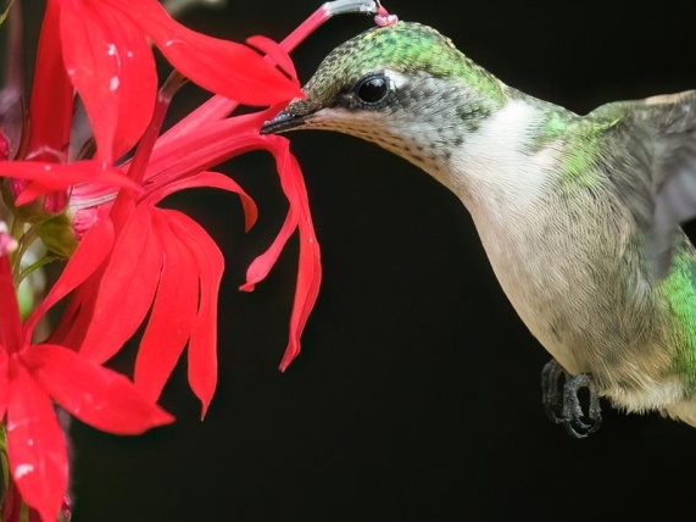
Straight-line distance, the hummingbird at (628, 212) to the red petal at (305, 257): 2.4 inches.
Out of the hummingbird at (628, 212) and the red petal at (305, 257), the one further from the camera is the hummingbird.
